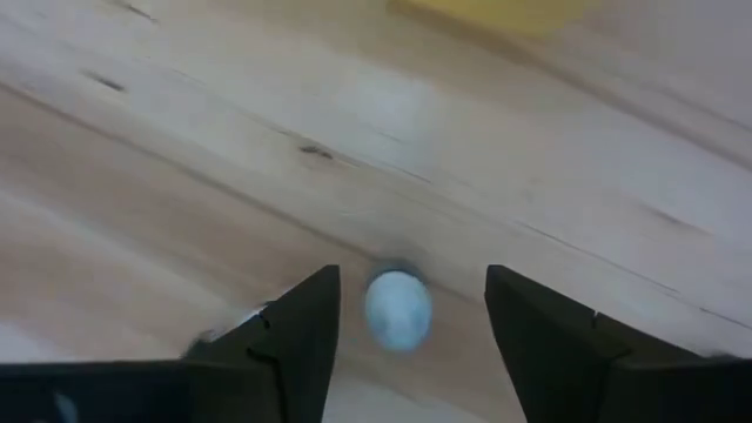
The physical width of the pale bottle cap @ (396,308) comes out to 2.0cm.
